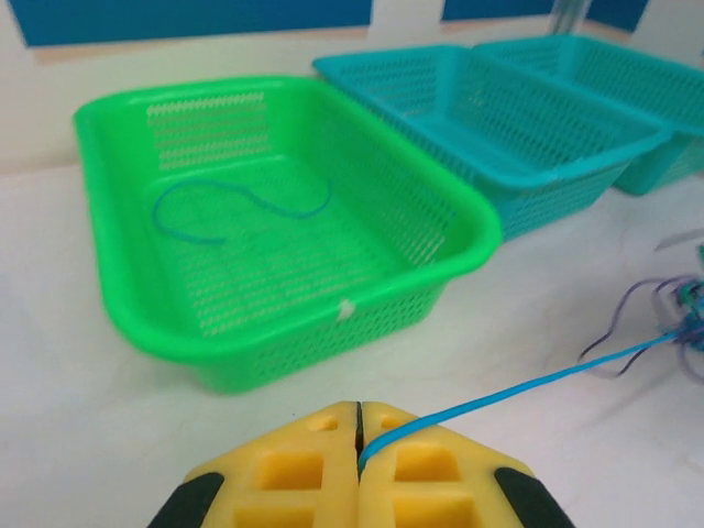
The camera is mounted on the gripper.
**If this photo were printed on thin paper and viewed from the back against a light, which side would the teal basket at (541, 147) be on, right or left?**
left

**For someone facing the lens head-on, which arm, right or left, would have to reach across their body to touch the teal basket at (541, 147)?**
right

